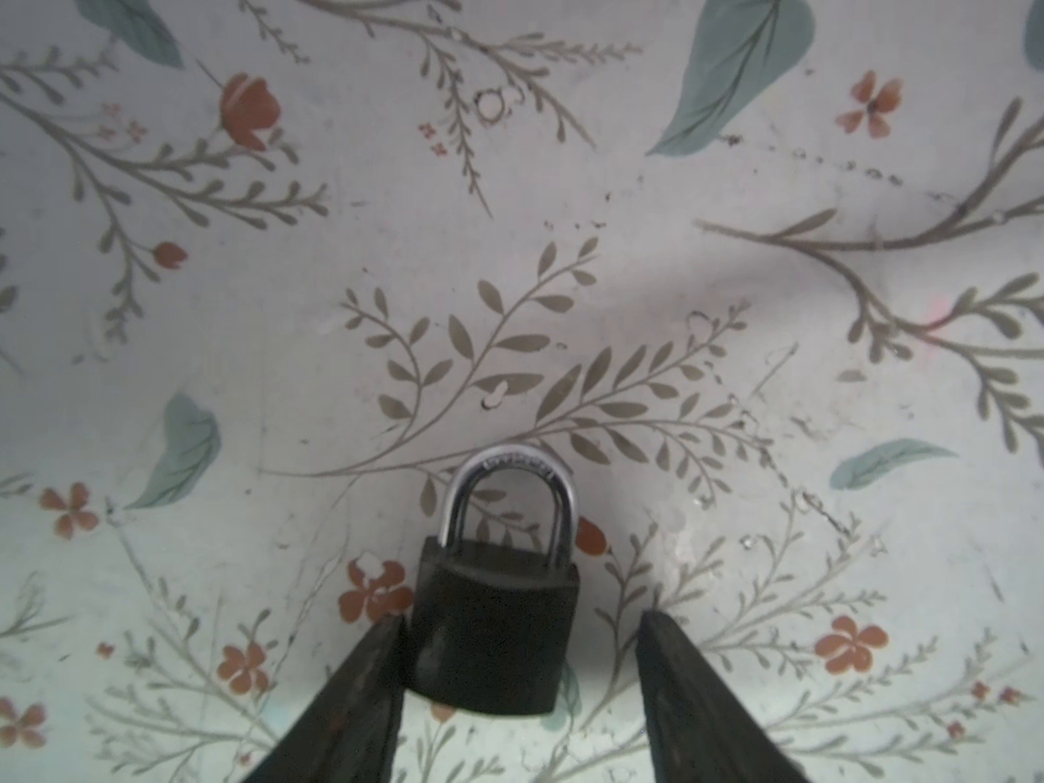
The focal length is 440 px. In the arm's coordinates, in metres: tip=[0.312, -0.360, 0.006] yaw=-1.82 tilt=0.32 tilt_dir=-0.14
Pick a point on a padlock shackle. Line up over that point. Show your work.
Padlock shackle: pixel (518, 459)
Where the gripper would land: (519, 640)
Error right in the image ≈ 0.000 m
Error up in the image ≈ 0.037 m
Image right, in the arm's axes = (cos(yaw), sin(yaw)) = (cos(-1.82), sin(-1.82)) = (-0.247, -0.969)
Image up, in the arm's axes = (-sin(yaw), cos(yaw)) = (0.969, -0.247)
Move = error right × image right + error up × image up = 0.000 × (-0.247, -0.969) + 0.037 × (0.969, -0.247) = (0.036, -0.009) m
Target = tip + move = (0.312, -0.360) + (0.036, -0.009) = (0.348, -0.369) m
Distance to move = √(0.036² + (-0.009)²) = 0.037 m
Lined up before the move (within 0.02 m)? 0.037 ≥ 0.02, so no
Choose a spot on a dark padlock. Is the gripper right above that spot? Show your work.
Dark padlock: pixel (492, 651)
Where the gripper would land: (519, 640)
Error right in the image ≈ -0.004 m
Error up in the image ≈ 0.007 m, ignoring height (the point only appears below the landing spot because of the viewpoint)
Image right, in the arm's axes = (cos(yaw), sin(yaw)) = (cos(-1.82), sin(-1.82)) = (-0.247, -0.969)
Image up, in the arm's axes = (-sin(yaw), cos(yaw)) = (0.969, -0.247)
Move = error right × image right + error up × image up = -0.004 × (-0.247, -0.969) + 0.007 × (0.969, -0.247) = (0.008, 0.002) m
Target = tip + move = (0.312, -0.360) + (0.008, 0.002) = (0.320, -0.358) m
Distance to move = √(0.008² + 0.002²) = 0.008 m
Lined up (within 0.02 m)? 0.008 < 0.02, so yes
